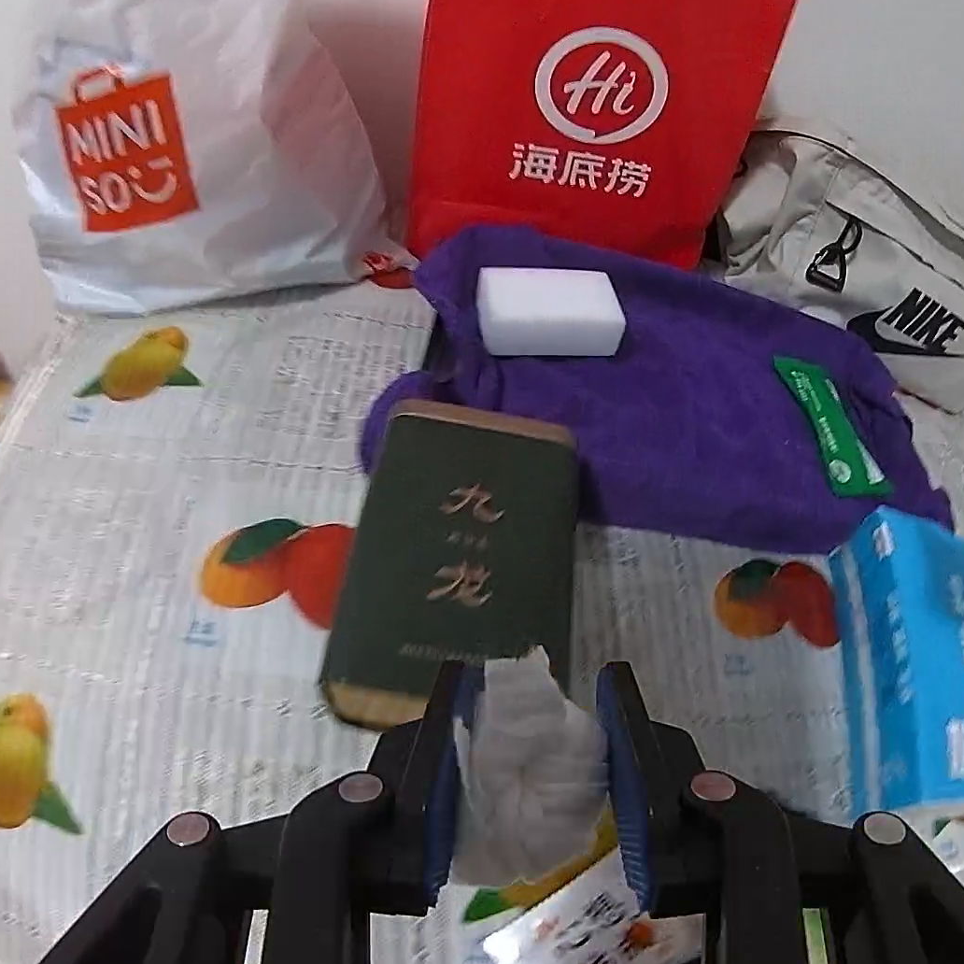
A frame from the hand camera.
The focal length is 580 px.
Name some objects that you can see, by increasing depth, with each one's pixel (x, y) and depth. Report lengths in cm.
1. white sponge: [546, 312]; 30.8 cm
2. purple towel: [691, 430]; 32.8 cm
3. green packet: [850, 469]; 34.9 cm

